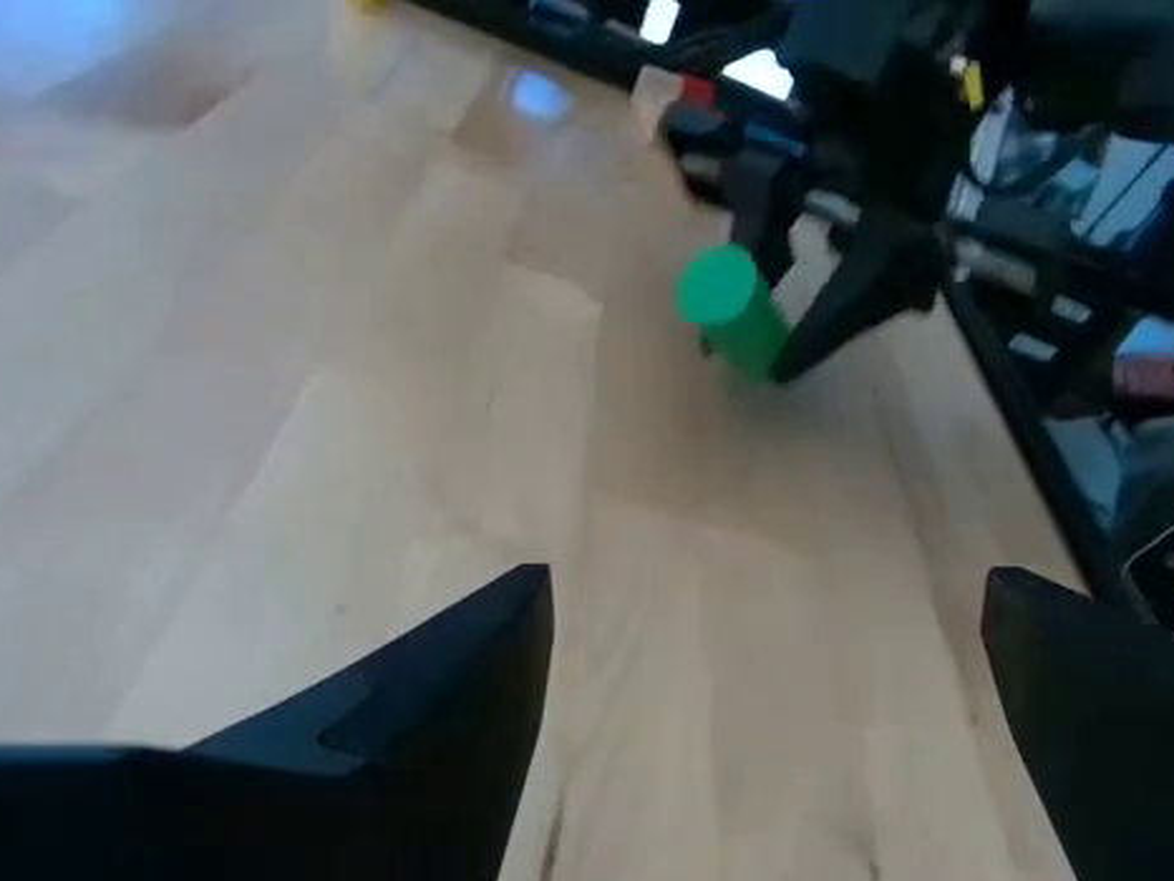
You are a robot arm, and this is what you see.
**Question:** The green block less wide than 7 centimetres?
(1) No (2) Yes
**Answer:** (2)

**Question:** how long the green block in real life
(1) 9.8 centimetres (2) 14.2 centimetres (3) 4.7 centimetres (4) 6.8 centimetres
**Answer:** (3)

**Question:** Quick one: depth of the green block?
(1) 16.1 centimetres (2) 29.7 centimetres
**Answer:** (2)

